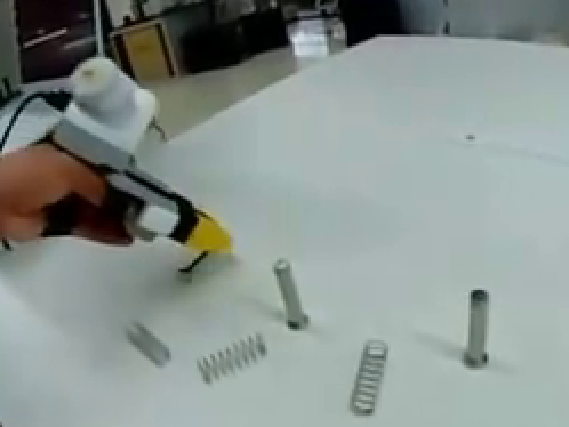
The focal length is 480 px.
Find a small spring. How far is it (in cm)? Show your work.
Location: (247, 350)
Opposite edges: (203, 372), (263, 344)
Apparent size = √((263 − 203)² + (372 − 344)²) = 66 px
True size ≈ 5.0 cm
Depth = focal length × true size / apparent size = 480 × 5.0 / 66 = 36.4 cm
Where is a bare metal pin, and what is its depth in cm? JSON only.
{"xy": [298, 318], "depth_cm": 36.2}
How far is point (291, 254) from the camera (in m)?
0.445
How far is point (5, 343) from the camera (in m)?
0.422
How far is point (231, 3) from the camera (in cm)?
476.0
